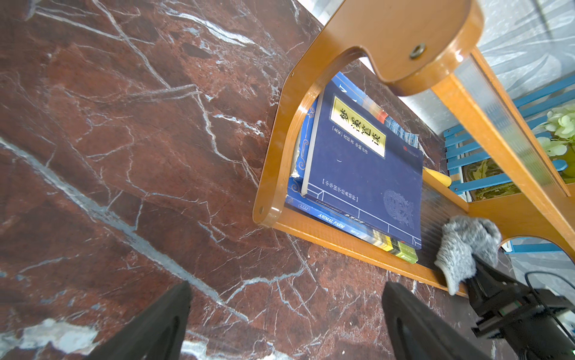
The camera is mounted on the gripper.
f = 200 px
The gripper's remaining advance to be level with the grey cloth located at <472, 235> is 8 inches.
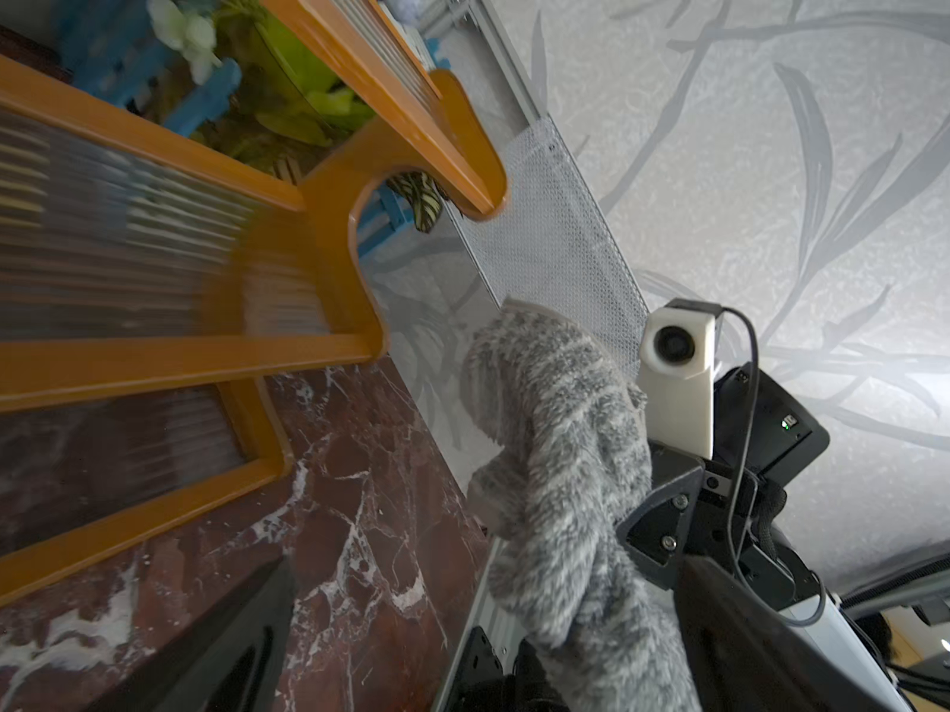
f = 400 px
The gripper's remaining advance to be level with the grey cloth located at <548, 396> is 3 inches.
